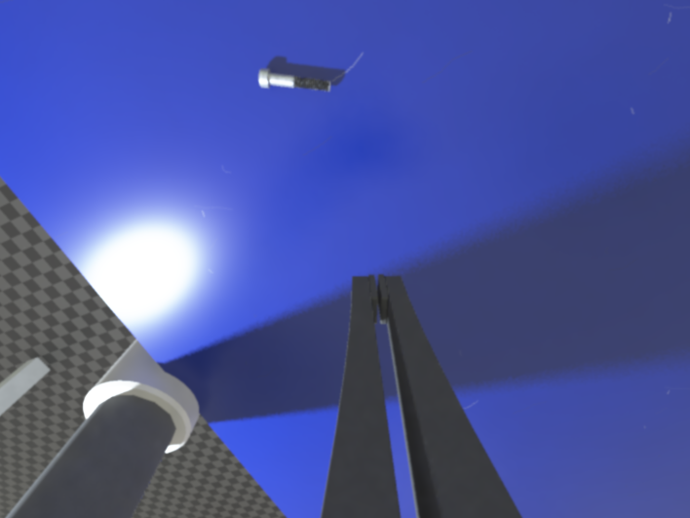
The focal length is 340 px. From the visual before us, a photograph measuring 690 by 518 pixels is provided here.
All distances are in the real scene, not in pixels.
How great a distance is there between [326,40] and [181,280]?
18.4 cm

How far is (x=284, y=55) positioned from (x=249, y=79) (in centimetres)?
2.4

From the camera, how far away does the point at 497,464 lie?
0.330 meters

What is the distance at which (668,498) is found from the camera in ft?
1.140

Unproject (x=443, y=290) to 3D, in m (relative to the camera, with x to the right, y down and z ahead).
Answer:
(0.072, 0.023, 0.245)

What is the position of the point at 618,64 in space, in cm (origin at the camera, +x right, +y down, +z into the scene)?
(14.6, -10.4, 18.1)

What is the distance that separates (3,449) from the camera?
71.69 inches

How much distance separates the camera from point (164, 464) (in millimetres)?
1846

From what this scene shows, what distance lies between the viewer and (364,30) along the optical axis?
0.580ft

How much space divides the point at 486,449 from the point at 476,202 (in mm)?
245

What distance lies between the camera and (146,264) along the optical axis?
24.2 cm

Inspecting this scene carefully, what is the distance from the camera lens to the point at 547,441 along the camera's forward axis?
1.028ft

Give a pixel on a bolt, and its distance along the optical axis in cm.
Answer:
[291, 81], 18.1 cm

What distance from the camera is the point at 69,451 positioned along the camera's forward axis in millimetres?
229

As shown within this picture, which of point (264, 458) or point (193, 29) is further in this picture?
point (264, 458)

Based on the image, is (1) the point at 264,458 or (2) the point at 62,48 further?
(1) the point at 264,458

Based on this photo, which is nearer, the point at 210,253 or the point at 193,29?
the point at 193,29

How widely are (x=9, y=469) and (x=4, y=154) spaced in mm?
2695
